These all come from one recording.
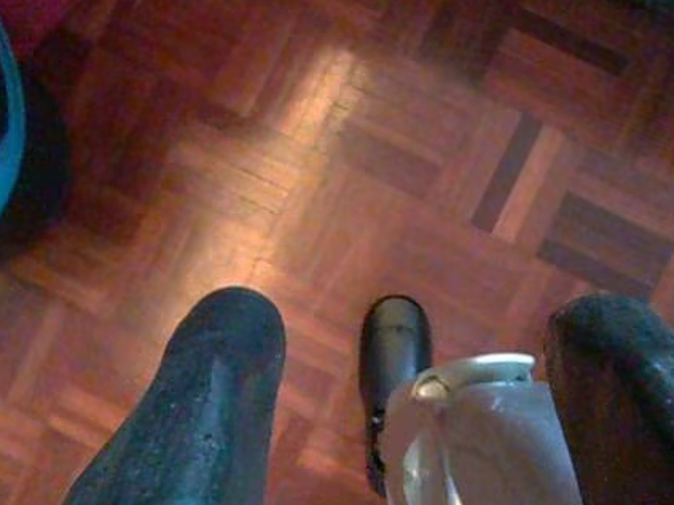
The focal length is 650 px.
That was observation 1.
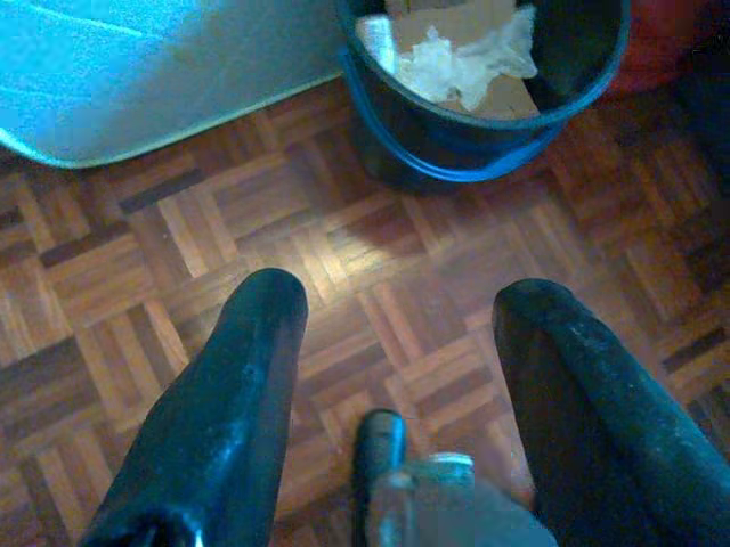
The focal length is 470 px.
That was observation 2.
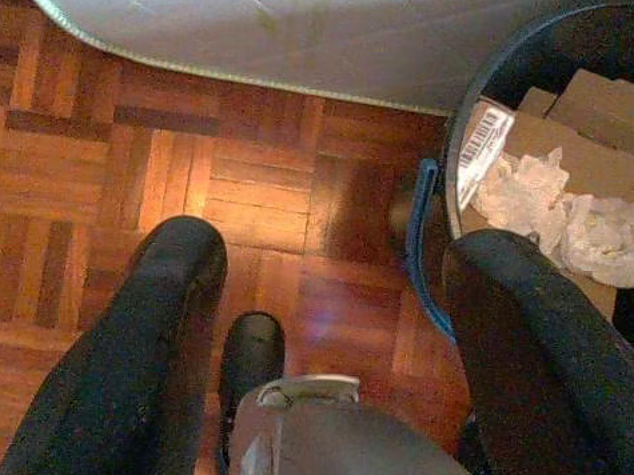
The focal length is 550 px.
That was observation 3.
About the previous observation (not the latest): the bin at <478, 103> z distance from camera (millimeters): 550
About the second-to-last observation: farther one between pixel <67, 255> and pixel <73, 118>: pixel <67, 255>
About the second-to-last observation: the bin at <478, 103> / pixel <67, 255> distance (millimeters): 576
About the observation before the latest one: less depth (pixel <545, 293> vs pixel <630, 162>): pixel <545, 293>
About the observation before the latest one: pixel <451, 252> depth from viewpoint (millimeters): 680
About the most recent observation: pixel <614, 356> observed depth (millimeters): 67
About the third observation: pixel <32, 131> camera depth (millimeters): 616
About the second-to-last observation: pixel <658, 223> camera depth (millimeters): 720
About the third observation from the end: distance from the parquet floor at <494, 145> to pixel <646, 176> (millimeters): 160
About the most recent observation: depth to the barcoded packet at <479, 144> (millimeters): 465
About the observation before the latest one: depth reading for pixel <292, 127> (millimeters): 687
